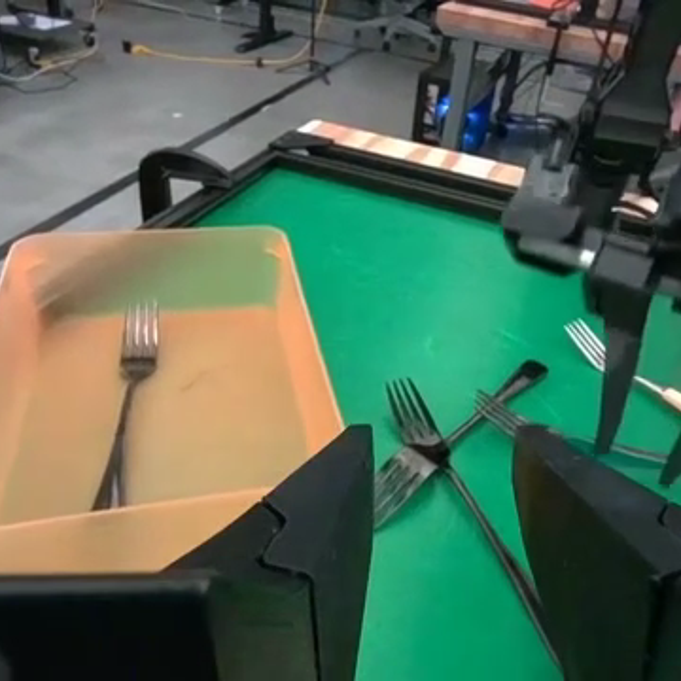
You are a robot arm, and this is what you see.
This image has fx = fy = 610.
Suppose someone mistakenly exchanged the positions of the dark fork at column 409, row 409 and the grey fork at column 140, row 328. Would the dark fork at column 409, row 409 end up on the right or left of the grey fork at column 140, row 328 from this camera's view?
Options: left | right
left
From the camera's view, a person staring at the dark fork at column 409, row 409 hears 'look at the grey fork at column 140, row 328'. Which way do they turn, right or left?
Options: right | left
left
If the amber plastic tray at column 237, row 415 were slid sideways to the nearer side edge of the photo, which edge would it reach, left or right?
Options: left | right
left
